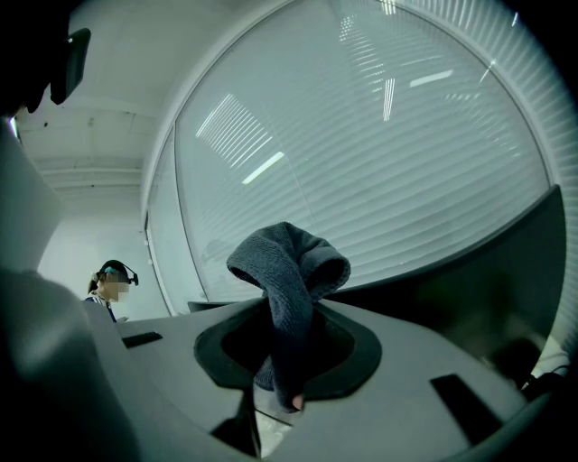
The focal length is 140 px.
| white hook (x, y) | Not in this picture. |
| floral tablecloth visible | N. |
